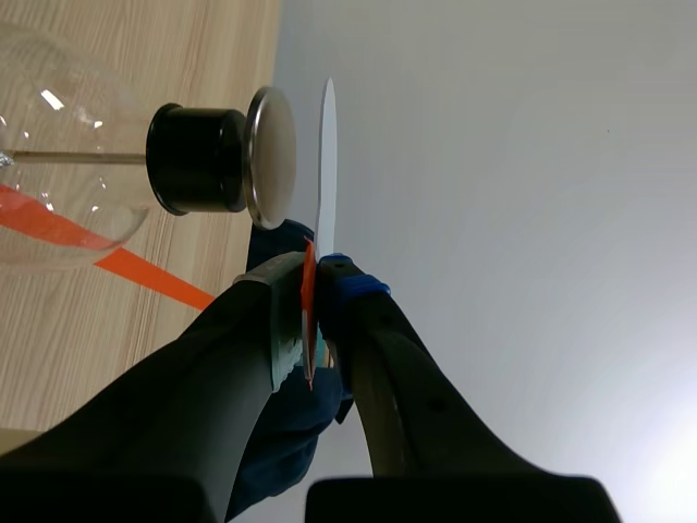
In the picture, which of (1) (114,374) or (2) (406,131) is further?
(2) (406,131)

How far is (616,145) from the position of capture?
2.797 feet

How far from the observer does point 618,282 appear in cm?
97.2

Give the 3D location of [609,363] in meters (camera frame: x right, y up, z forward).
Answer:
(0.647, -0.266, 1.073)

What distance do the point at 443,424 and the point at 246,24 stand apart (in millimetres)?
597

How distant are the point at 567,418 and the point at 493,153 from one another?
78.8 centimetres

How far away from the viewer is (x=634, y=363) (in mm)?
1063

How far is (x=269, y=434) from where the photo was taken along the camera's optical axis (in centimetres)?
57.9

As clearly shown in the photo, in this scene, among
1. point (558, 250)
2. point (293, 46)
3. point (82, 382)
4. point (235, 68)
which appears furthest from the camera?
point (558, 250)

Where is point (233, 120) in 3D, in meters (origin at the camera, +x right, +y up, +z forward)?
(-0.042, 0.048, 0.146)

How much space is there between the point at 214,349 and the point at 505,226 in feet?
3.110

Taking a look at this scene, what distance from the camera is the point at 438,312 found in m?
1.069

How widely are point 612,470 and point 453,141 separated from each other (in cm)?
109.4

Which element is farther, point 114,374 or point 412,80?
point 412,80

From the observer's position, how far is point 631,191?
0.884m

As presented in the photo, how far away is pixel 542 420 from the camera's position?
3.903 ft

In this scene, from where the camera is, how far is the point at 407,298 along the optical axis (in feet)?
3.481

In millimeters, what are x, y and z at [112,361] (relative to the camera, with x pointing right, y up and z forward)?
(-171, -72, 297)

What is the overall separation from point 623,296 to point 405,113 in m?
0.661

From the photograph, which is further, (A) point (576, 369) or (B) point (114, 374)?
(A) point (576, 369)

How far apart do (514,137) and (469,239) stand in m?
0.237

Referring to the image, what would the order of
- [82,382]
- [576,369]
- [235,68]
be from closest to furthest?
[82,382], [235,68], [576,369]

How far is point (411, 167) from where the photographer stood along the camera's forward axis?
91.5cm
